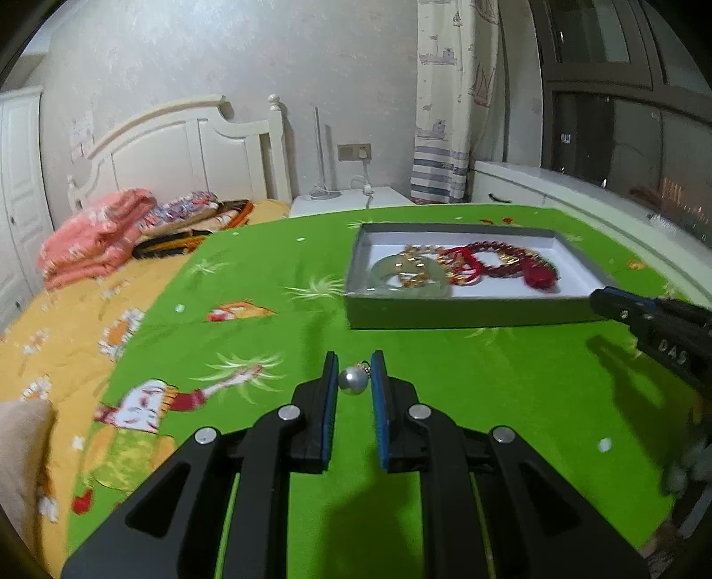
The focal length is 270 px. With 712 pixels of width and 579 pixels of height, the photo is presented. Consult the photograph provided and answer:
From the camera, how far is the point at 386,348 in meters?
0.208

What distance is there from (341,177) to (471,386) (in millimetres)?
1392

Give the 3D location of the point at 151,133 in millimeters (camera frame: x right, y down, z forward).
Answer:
(-1104, -864, 989)

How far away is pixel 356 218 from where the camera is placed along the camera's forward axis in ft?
1.547

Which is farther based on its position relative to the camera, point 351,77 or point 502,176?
point 351,77

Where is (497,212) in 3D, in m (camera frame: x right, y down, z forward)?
(0.288, -0.162, 0.487)

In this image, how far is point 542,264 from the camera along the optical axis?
25.5cm

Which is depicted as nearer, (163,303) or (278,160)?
(163,303)

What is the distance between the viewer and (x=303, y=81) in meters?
1.065

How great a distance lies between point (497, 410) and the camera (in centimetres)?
15.1

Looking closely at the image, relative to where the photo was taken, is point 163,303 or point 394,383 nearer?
point 394,383

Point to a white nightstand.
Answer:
(351, 201)

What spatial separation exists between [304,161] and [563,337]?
1397 mm

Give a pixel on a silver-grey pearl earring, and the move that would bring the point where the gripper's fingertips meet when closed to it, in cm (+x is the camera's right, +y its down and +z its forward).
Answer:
(353,381), offset (-0.1, 0.3, -1.7)

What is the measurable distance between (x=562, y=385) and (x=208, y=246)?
1.687 ft

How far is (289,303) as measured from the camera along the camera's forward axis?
26.5cm

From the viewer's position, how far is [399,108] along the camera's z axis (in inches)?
47.43

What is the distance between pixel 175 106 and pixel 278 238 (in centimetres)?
129.9

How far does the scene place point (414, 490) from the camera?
0.116 metres

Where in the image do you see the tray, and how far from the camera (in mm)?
[467,314], 210 mm

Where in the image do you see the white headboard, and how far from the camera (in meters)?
(178, 151), 1.095 meters
